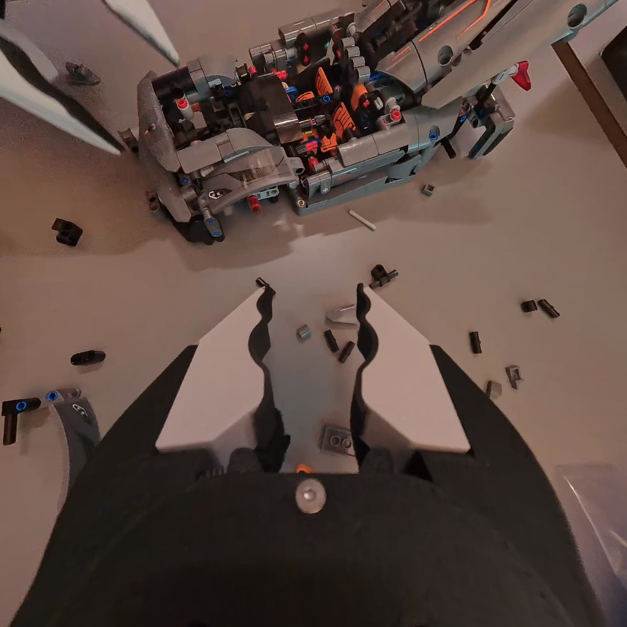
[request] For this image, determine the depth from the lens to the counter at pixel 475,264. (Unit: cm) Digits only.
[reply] 20.8
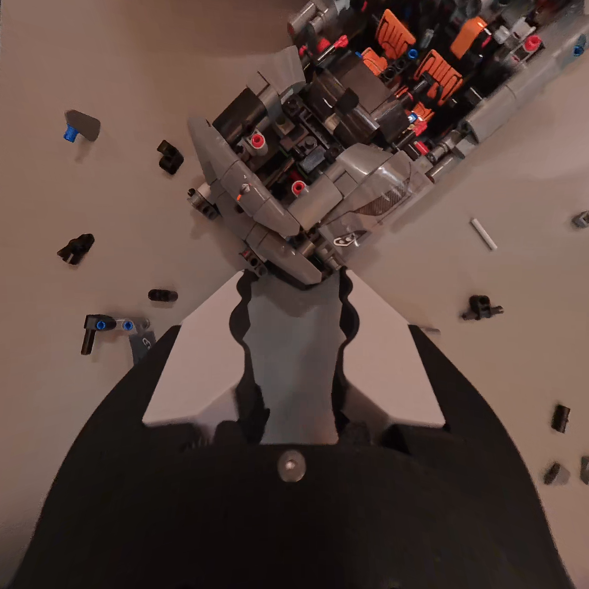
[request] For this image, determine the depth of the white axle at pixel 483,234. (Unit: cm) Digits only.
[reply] 15.9
